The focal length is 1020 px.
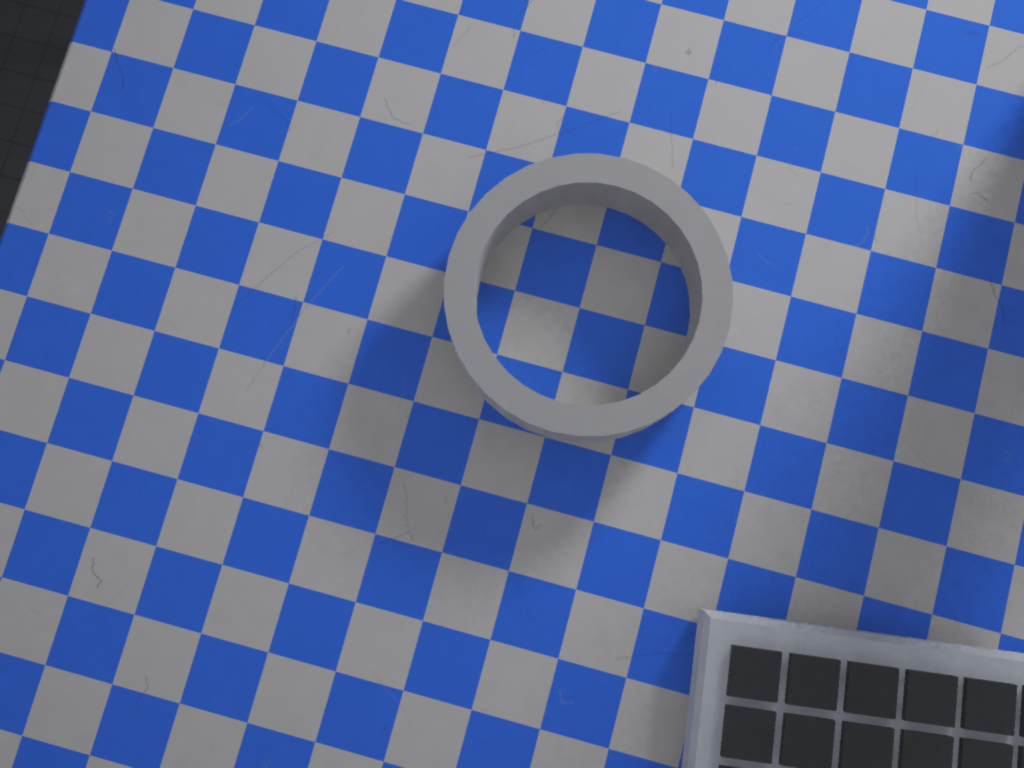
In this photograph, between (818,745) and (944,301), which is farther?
(944,301)

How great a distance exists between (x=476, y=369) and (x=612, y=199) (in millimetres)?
80

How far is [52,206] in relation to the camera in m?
0.368

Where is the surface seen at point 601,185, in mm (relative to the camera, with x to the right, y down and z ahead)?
(30, -67, 347)

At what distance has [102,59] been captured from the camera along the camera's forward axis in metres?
0.376

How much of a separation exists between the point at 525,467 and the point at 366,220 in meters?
0.106

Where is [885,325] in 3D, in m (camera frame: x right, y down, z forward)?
(0.133, -0.021, 0.362)

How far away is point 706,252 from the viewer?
0.341 metres

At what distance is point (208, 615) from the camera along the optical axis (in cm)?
34.8

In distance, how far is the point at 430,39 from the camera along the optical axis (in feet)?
1.238

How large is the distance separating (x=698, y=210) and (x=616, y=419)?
7.6 cm

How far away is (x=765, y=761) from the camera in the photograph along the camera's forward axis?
0.325 metres

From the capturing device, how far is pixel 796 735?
0.326 metres

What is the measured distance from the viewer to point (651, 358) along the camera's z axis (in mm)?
361

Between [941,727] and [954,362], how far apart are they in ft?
0.406

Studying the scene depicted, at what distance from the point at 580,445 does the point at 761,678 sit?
0.317 ft

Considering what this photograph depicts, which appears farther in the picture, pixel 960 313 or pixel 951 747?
pixel 960 313

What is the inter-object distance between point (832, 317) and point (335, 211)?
18.2cm

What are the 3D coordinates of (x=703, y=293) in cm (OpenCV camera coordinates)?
(6.4, -3.0, 33.9)

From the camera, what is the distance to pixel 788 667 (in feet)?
1.087
